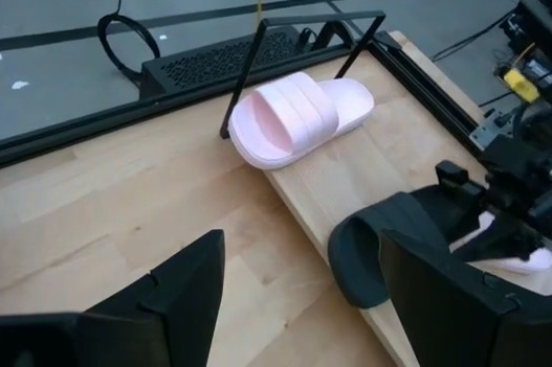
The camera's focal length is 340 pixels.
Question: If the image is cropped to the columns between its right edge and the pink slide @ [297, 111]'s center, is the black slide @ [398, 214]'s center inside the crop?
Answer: yes

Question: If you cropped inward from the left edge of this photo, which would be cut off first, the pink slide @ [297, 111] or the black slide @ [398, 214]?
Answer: the pink slide

